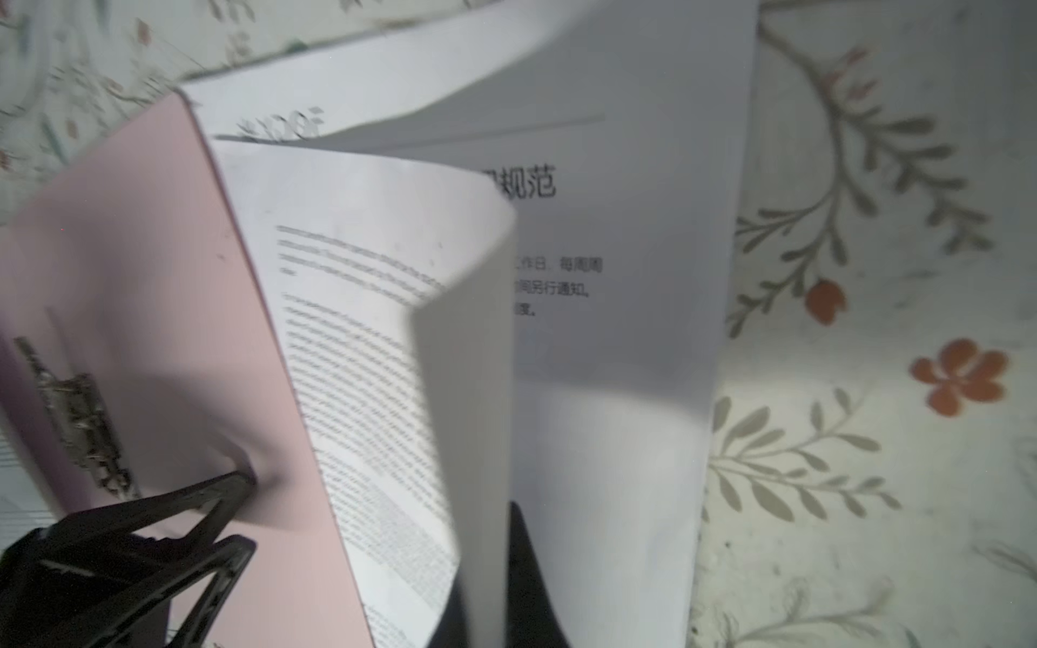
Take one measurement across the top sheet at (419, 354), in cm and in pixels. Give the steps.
Actual size ~ 13.4 cm
Endpoints: (354, 154), (504, 611)
Size in the image = sqrt((504 - 354)**2 + (611 - 154)**2) = 481 px
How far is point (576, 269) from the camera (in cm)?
11.1
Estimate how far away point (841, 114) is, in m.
0.081
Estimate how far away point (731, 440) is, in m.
0.106
